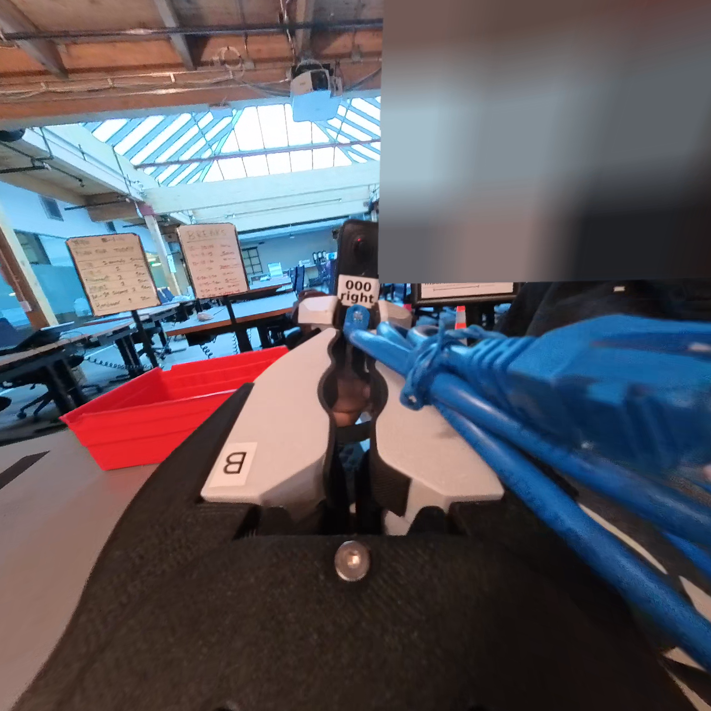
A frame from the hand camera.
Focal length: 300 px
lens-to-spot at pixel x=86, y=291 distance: 1.2m
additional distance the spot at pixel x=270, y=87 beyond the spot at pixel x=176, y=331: 1.8m
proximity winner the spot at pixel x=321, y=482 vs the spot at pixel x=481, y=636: The spot at pixel x=481, y=636
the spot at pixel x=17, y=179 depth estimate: 4.6m
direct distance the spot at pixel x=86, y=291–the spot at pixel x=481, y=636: 1.7m
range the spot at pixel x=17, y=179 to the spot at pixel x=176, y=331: 5.7m
